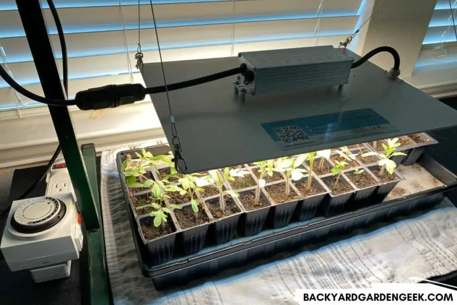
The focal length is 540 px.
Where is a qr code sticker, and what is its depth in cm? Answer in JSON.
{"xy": [290, 134], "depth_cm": 66.5}
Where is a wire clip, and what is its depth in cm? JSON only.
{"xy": [178, 155], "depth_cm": 60.2}
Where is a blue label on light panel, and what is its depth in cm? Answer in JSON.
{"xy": [327, 128], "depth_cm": 68.1}
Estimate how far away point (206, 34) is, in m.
1.020
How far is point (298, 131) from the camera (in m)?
0.673
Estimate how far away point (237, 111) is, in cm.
70.3
